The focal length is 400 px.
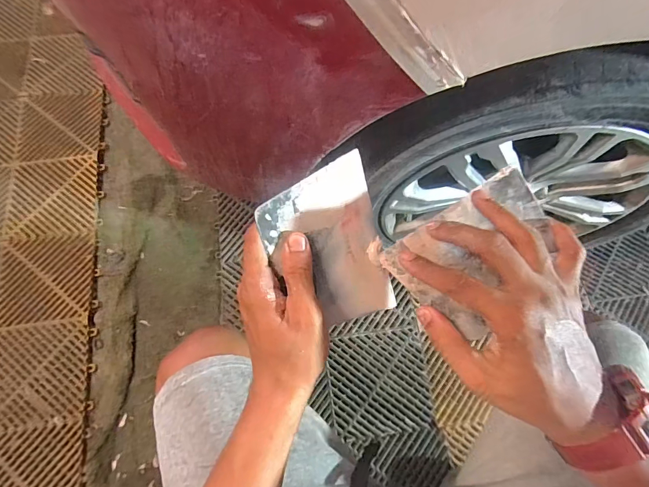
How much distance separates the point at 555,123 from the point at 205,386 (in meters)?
0.49

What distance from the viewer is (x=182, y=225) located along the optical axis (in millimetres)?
933

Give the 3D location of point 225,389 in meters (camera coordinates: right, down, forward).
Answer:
(-0.115, 0.169, 0.467)

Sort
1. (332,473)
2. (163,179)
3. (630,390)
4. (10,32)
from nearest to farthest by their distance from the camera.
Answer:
(630,390), (332,473), (163,179), (10,32)

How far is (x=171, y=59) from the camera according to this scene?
0.39m

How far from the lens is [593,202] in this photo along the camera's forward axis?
25.58 inches

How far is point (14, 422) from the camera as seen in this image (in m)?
0.78

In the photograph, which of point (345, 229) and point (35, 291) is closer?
point (345, 229)

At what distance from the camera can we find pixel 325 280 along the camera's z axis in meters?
0.34

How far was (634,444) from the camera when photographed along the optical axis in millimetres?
270

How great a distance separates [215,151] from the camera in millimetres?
539

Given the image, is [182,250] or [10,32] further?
[10,32]

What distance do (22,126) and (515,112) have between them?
111.8cm

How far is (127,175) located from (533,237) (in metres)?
0.94

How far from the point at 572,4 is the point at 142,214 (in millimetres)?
890

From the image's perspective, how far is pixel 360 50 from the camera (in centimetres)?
34.1

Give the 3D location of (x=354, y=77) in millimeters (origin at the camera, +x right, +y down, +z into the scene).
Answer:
(28, -151, 368)

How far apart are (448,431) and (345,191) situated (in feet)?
2.12

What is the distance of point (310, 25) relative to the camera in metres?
0.33

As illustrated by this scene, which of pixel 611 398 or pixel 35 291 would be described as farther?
pixel 35 291

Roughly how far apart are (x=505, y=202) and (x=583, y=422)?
0.565 ft

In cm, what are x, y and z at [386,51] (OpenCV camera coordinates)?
(5.2, -16.0, 33.7)

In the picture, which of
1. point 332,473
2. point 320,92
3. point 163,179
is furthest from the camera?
point 163,179
